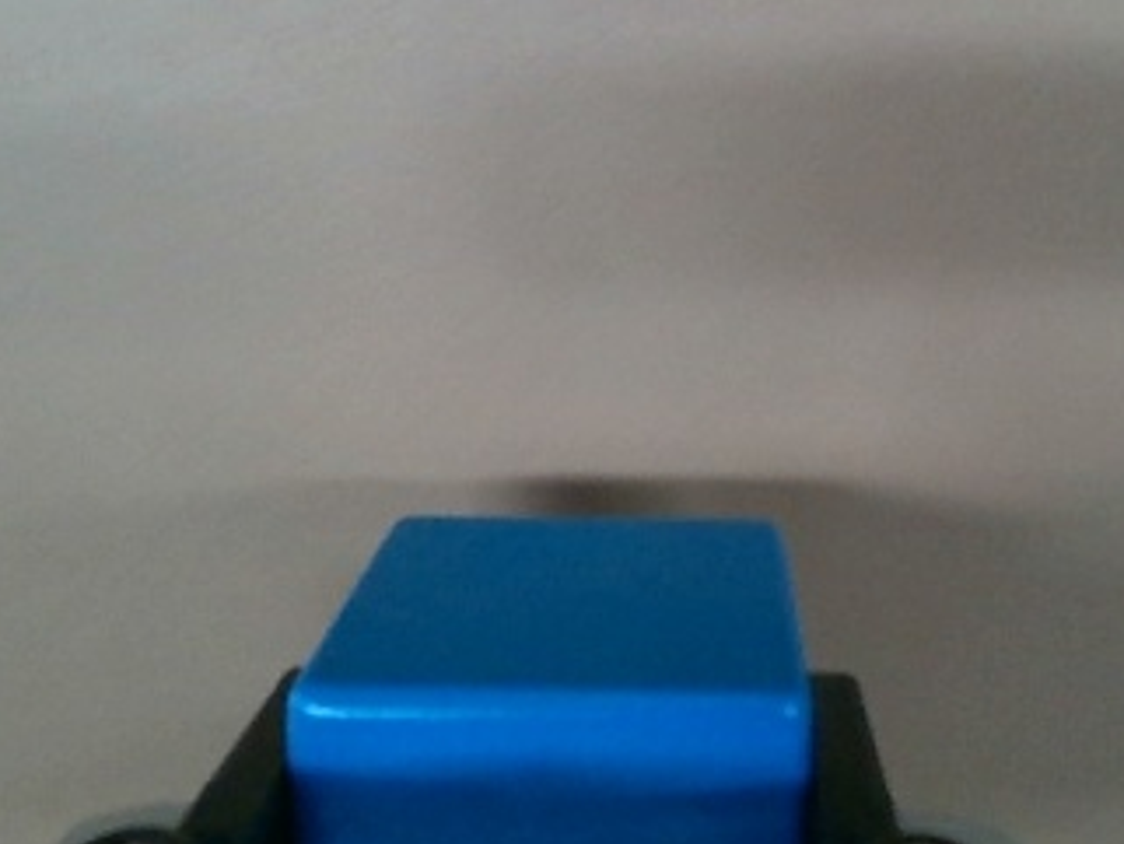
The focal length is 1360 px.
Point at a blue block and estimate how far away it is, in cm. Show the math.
Pixel: (554, 719)
Endpoints: (299, 803), (803, 803)
Size in the image = 803 - 299 = 504 px
Actual size: about 4.8 cm
Distance from the camera = focal length * actual size / size in the image = 1360 * 4.8 / 504 = 13.0 cm
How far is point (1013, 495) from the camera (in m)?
0.20
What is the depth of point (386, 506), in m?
0.20
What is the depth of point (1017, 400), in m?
0.19
